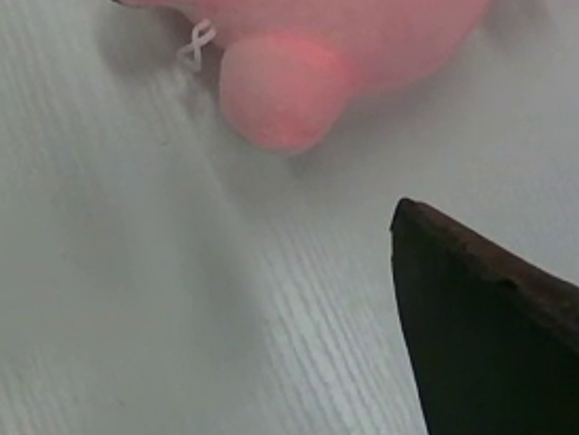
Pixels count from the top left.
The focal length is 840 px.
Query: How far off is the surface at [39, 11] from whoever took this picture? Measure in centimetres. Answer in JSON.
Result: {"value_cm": 29}
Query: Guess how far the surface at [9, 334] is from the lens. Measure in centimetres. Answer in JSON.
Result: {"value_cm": 29}
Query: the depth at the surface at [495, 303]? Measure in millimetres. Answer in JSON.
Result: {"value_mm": 106}
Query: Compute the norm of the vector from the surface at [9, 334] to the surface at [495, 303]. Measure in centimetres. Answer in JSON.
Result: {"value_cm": 22}
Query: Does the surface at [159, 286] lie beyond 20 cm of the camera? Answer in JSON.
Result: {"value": true}
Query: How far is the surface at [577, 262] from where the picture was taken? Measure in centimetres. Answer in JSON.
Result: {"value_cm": 31}
